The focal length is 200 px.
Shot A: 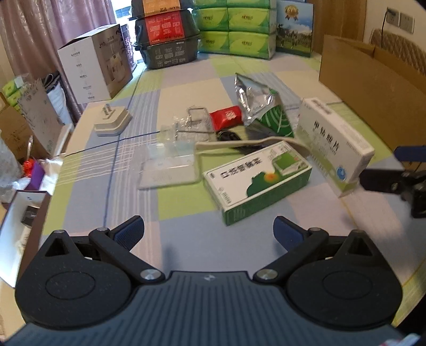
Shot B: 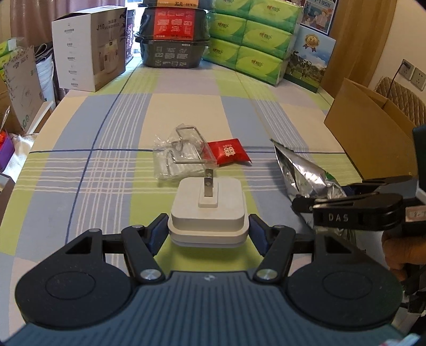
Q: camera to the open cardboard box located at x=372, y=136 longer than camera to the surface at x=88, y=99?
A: No.
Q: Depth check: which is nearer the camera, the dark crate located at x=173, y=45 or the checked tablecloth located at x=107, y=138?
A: checked tablecloth
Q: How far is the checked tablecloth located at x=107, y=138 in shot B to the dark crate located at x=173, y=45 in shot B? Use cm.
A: 32.3
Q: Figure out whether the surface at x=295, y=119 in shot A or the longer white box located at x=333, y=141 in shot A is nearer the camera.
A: longer white box located at x=333, y=141 in shot A
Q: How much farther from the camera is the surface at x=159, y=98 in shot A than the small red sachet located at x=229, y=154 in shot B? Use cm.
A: 14.4
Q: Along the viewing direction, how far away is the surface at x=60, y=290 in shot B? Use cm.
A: 4.1
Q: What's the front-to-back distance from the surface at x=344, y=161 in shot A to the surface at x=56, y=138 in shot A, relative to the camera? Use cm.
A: 76.7
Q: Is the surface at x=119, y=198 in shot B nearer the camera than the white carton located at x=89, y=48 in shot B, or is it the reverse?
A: surface at x=119, y=198 in shot B
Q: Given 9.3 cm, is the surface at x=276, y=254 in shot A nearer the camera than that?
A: No.
